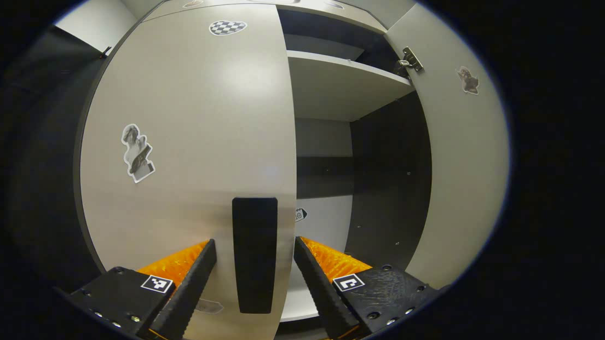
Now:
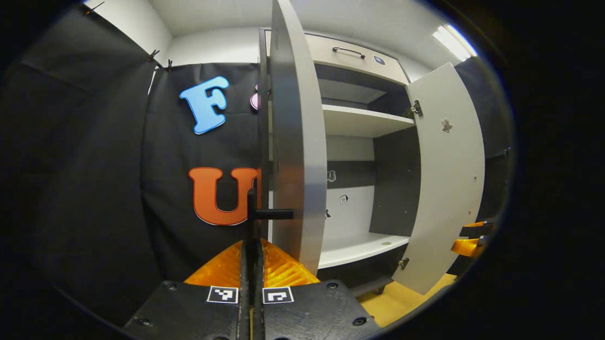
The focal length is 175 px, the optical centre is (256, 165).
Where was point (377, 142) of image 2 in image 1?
[355, 128]
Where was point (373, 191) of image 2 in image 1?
[350, 203]
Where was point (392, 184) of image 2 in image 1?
[380, 193]
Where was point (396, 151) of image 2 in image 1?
[386, 138]
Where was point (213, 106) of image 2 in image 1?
hidden
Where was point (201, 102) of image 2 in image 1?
hidden
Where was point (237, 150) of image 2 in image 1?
hidden
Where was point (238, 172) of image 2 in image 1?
hidden
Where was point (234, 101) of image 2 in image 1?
hidden
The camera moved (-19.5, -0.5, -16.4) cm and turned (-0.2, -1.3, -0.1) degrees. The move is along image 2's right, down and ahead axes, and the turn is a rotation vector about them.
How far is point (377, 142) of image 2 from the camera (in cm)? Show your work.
In image 1: (355, 128)
Lens distortion: too large to triangulate
Estimated depth ≈ 53.7 cm
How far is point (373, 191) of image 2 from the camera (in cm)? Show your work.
In image 1: (350, 203)
Lens distortion: too large to triangulate
Estimated depth ≈ 54.7 cm
